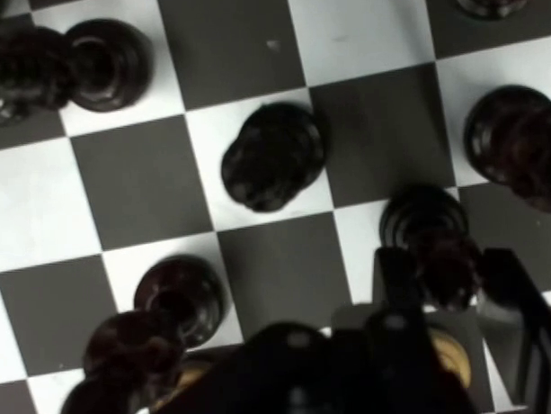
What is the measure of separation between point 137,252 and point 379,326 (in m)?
0.121

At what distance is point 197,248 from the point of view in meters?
0.222

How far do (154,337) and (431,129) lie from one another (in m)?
0.102

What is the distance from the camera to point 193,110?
0.212 meters

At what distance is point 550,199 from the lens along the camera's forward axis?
145mm

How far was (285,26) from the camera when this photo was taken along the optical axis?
0.202m

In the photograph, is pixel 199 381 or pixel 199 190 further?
pixel 199 190

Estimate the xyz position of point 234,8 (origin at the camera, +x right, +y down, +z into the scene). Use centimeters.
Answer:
(-1.2, -6.0, 20.3)

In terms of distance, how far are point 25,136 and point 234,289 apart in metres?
0.084

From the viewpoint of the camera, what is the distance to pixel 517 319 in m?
0.137

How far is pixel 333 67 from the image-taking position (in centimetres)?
20.2

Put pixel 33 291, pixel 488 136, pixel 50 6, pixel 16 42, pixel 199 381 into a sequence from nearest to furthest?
pixel 199 381 < pixel 16 42 < pixel 488 136 < pixel 50 6 < pixel 33 291

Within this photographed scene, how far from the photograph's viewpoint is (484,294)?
0.158 meters

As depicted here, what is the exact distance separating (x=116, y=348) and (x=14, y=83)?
6.7 cm

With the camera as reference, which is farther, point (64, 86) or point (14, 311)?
point (14, 311)

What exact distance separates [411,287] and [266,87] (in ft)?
0.295

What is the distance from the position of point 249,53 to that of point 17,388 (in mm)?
144

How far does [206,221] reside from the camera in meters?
0.219

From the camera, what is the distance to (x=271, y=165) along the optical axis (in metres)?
0.159

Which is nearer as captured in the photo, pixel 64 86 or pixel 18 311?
pixel 64 86

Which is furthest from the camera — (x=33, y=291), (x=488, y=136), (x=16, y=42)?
(x=33, y=291)

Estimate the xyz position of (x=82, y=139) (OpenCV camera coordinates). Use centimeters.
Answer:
(-6.2, -2.1, 21.9)

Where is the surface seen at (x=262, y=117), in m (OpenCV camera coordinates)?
(-0.003, -0.027, 0.199)
